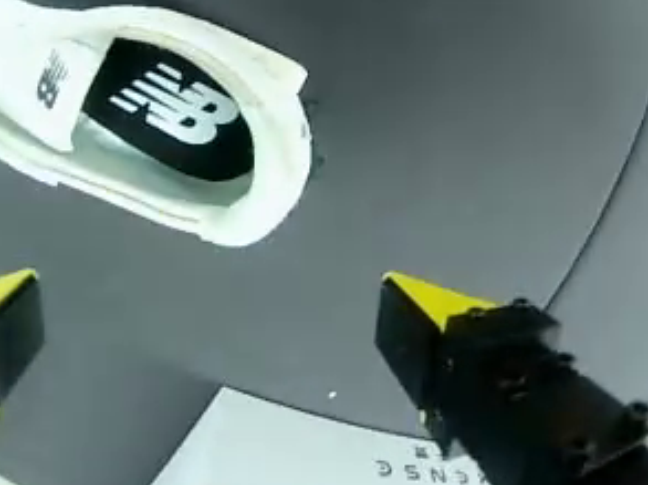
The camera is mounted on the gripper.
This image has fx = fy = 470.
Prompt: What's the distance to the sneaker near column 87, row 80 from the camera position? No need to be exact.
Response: 16 centimeters.

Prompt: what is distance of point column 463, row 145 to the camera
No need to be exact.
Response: 27 centimeters.

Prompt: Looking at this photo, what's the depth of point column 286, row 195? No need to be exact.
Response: 16 centimeters.

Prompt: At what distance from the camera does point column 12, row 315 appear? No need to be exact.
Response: 8 centimeters.

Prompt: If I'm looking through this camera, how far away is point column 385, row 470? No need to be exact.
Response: 32 centimeters.

